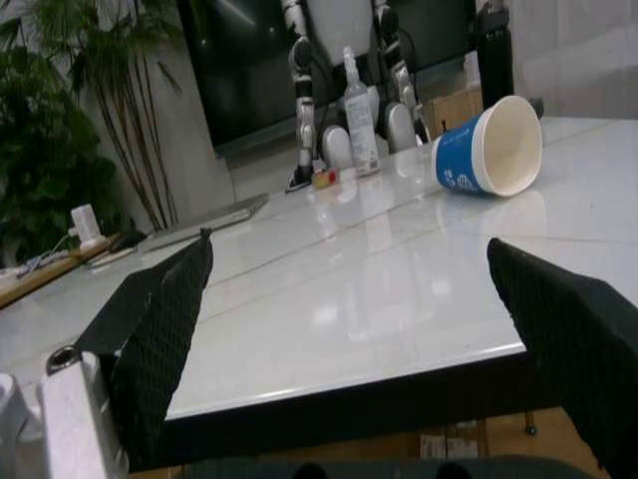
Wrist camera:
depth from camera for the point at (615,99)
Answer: 1216 millimetres
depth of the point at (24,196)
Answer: 2245 millimetres
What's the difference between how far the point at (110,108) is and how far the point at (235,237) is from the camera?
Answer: 1748 millimetres
